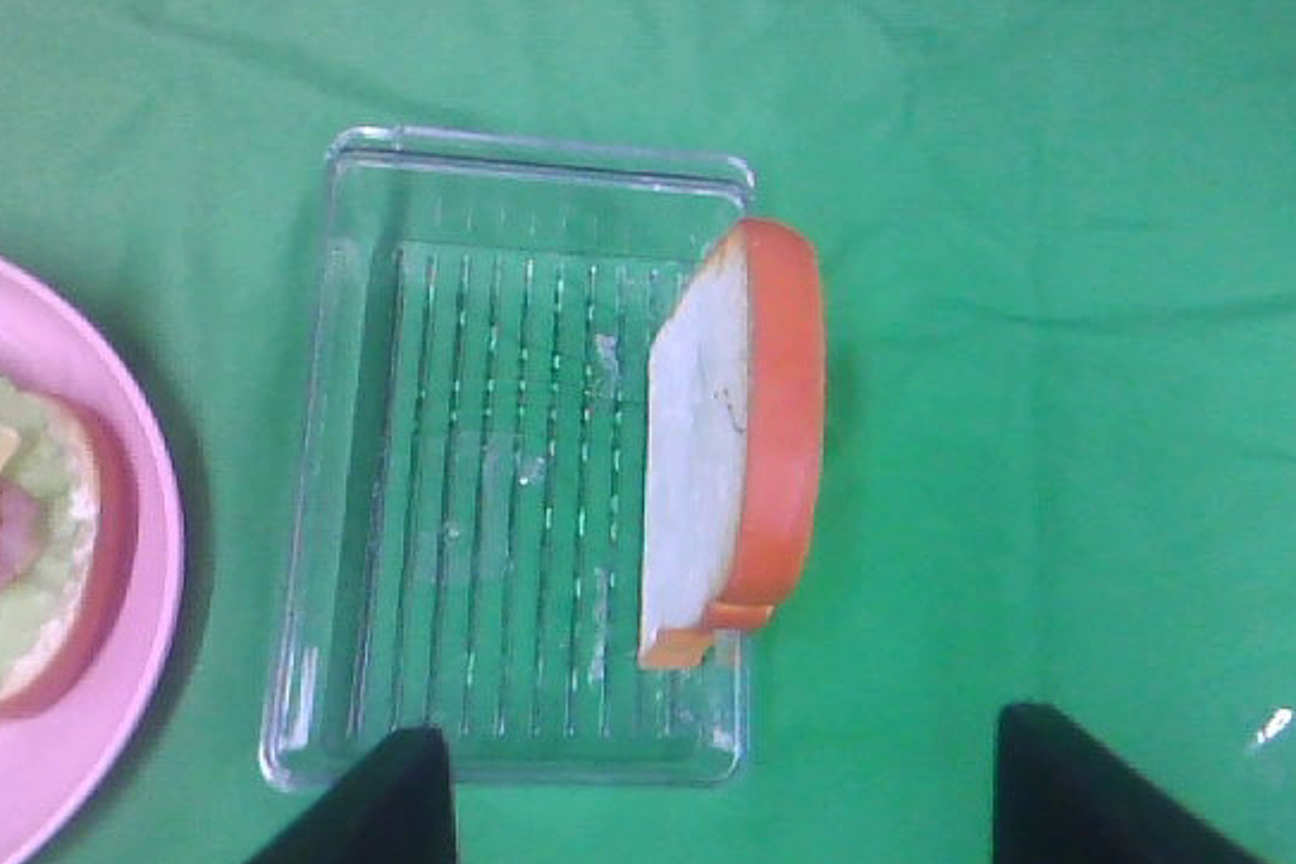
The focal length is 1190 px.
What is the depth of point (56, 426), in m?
0.357
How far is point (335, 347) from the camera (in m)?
0.391
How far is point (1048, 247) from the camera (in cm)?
45.6
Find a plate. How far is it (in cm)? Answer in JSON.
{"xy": [22, 772], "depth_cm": 34.7}
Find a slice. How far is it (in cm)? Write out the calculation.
Pixel: (738, 354)
Opposite edges: (728, 629), (743, 221)
Span in the image = sqrt((743 - 728)**2 + (629 - 221)**2) = 408 px
True span ~ 10.3 cm
Depth = focal length * true span / span in the image = 1190 * 10.3 / 408 = 30.0 cm
